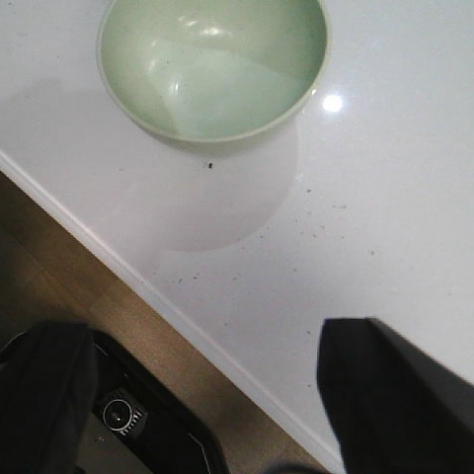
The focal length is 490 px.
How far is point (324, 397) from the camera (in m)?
0.11
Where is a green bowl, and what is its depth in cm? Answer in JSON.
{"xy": [197, 69], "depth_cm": 33.4}
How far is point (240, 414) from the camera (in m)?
0.98
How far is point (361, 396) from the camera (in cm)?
9.1
